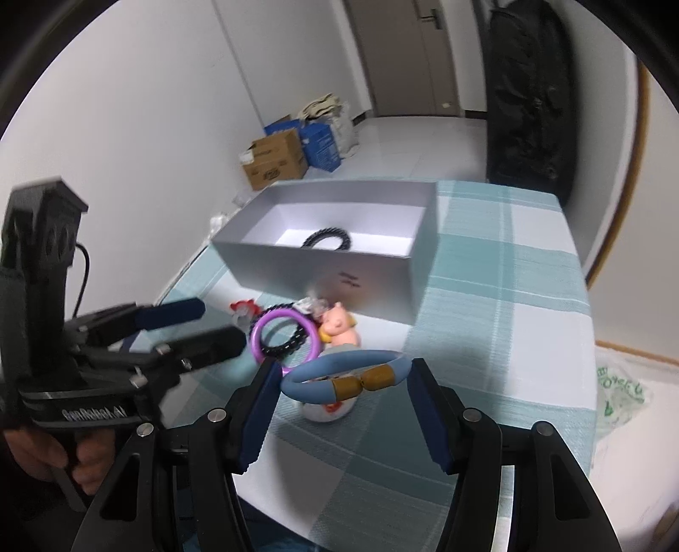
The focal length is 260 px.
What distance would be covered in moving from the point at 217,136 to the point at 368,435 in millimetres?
1304

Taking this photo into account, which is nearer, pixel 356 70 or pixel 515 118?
pixel 515 118

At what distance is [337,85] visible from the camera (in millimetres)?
1639

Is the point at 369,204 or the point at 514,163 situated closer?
the point at 369,204

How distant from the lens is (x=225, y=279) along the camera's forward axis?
27.2cm

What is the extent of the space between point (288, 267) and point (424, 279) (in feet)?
0.328

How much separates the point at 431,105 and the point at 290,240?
2.399 meters

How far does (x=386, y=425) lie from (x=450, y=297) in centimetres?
10.4

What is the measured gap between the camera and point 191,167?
895 mm

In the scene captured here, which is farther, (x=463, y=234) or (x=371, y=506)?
(x=463, y=234)

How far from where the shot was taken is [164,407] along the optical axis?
177mm

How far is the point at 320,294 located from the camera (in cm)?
19.8

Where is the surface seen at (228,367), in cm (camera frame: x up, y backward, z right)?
(-5.9, -19.3, -9.6)

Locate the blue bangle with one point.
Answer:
(344,378)

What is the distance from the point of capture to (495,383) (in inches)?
5.35

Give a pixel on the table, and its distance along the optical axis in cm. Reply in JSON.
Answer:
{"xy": [509, 340], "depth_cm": 15.1}

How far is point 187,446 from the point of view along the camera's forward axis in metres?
0.060

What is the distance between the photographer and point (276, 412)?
0.524ft

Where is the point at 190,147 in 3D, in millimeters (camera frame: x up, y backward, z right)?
(636, -855, -670)

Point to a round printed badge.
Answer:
(327,410)
